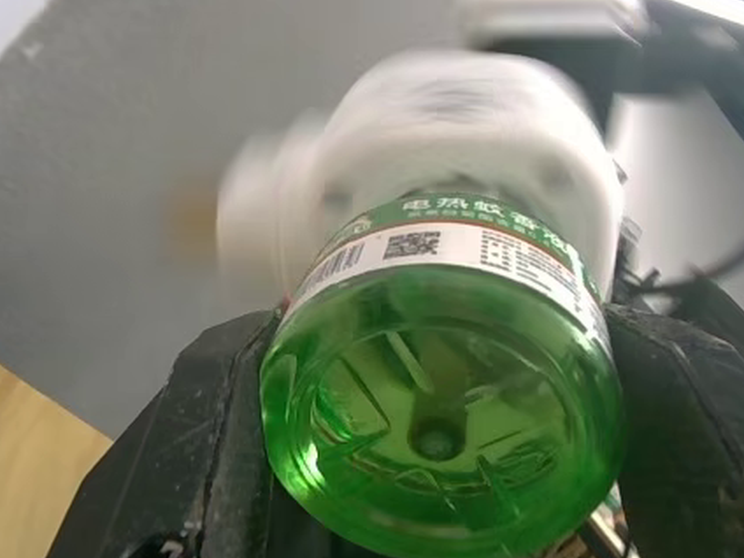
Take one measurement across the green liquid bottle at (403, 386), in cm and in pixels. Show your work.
Real size ≈ 4.1 cm
Endpoints: (263, 406), (609, 357)
Apparent size = √((609 − 263)² + (406 − 357)²) = 349 px
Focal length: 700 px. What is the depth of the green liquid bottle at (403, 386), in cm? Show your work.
Distance from the camera = focal length × real size ÷ apparent size = 700 × 4.1 ÷ 349 = 8.2 cm
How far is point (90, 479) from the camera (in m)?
0.064
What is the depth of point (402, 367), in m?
0.082
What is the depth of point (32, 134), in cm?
65.3
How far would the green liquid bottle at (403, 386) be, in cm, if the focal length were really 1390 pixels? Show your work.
Distance from the camera = focal length × real size ÷ apparent size = 1390 × 4.1 ÷ 349 = 16.3 cm
